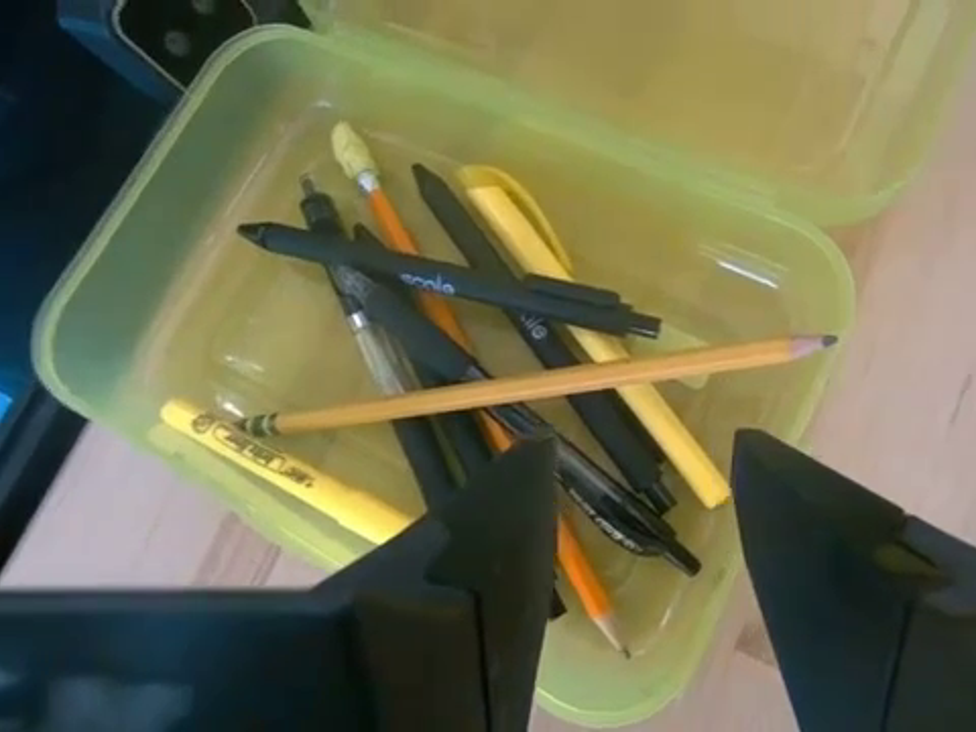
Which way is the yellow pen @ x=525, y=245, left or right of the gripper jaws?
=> Left
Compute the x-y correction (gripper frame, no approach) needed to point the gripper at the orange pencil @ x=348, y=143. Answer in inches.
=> Left 3.7 inches, then up 1.9 inches
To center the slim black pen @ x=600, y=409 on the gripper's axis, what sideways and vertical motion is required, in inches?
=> Left 0.2 inches, then down 1.0 inches
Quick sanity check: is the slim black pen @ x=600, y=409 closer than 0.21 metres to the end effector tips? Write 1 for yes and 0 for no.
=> 1
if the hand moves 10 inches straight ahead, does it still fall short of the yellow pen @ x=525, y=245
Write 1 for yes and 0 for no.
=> 0
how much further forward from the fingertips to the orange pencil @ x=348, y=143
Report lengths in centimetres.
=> Approximately 14.8 centimetres
